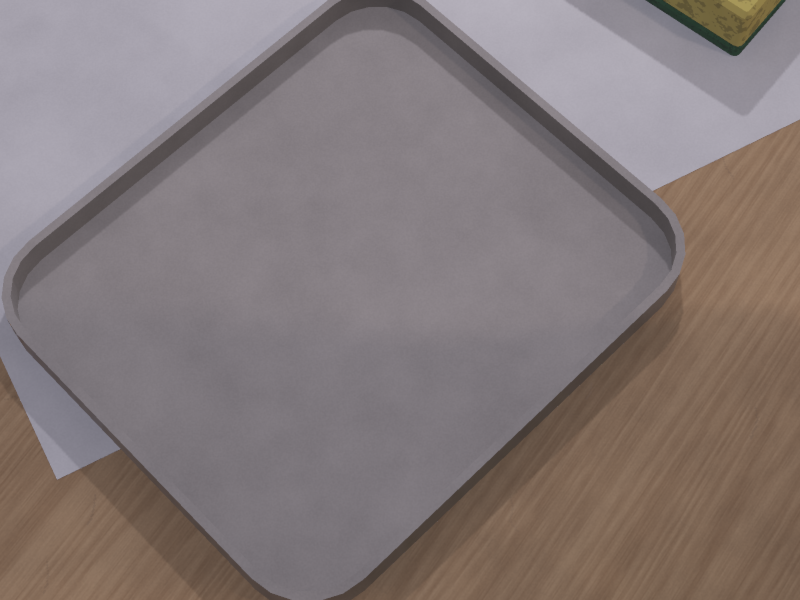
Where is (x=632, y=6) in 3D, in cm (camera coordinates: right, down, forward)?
(9.5, -12.0, 67.3)

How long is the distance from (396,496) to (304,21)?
0.647ft

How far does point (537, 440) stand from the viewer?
59.5 centimetres

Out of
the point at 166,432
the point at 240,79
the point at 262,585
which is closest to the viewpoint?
the point at 262,585

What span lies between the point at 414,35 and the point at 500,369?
0.149 metres

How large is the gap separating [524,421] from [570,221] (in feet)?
0.292

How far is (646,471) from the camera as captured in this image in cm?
59.0

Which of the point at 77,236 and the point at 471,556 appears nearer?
the point at 471,556

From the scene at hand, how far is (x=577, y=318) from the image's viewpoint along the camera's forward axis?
0.611 metres

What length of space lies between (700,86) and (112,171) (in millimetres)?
236

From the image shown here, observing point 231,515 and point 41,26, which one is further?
point 41,26

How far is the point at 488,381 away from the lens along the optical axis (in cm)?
60.1

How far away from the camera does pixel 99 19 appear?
2.205 ft

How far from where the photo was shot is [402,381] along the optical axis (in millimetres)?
601

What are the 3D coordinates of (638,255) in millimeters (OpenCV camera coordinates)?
(90, -17, 622)

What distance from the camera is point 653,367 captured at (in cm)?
60.6

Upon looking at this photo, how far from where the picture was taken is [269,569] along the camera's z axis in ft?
1.878
